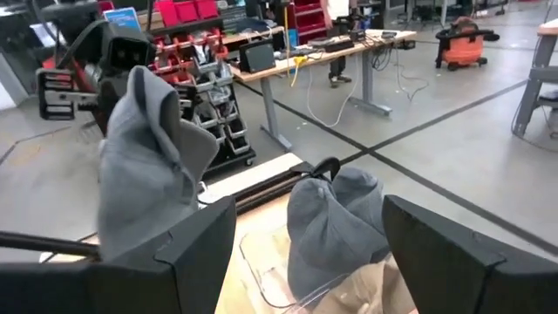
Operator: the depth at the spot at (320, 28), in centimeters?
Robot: Relative to the camera, the spot at (320, 28) sits at a depth of 498.4 cm.
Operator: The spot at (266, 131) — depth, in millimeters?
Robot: Looking through the camera, the spot at (266, 131) is about 3036 mm away.
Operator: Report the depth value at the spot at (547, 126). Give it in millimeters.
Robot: Measured from the camera, the spot at (547, 126) is 2310 mm away.
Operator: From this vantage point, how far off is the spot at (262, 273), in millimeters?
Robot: The estimated depth of the spot at (262, 273) from the camera is 572 mm.
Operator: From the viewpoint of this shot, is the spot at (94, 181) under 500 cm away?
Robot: yes
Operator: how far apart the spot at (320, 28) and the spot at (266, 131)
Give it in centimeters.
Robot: The estimated distance from the spot at (266, 131) to the spot at (320, 28) is 294.1 cm.
